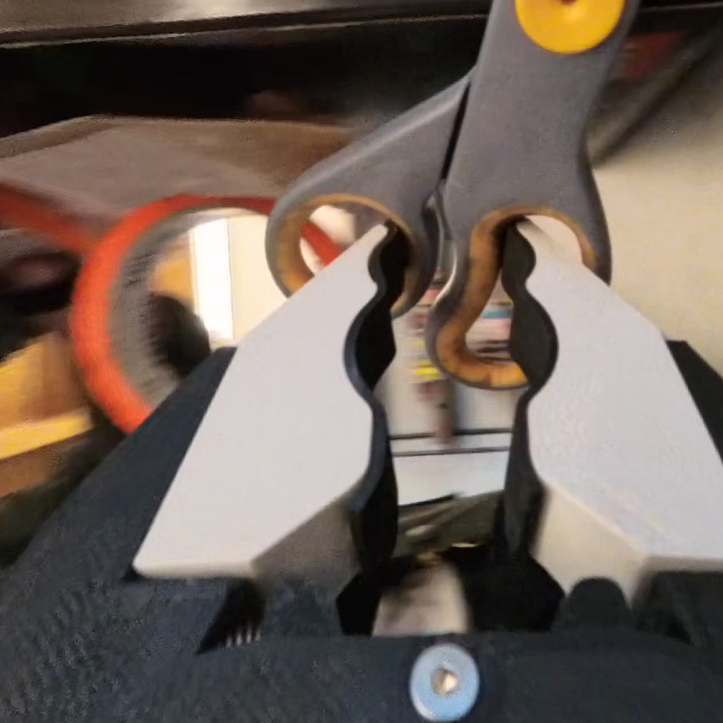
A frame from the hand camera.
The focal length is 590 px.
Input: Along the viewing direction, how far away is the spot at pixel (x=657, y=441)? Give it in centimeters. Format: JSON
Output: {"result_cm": 7.4}
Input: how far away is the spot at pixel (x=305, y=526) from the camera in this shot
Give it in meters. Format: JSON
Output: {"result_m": 0.072}
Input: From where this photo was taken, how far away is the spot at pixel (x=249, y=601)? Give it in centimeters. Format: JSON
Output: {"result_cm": 7.0}
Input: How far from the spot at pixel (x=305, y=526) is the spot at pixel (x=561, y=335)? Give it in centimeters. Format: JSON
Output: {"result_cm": 4.8}
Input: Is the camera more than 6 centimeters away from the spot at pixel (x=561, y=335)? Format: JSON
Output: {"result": true}
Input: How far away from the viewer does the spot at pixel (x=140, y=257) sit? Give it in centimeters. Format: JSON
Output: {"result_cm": 22.7}
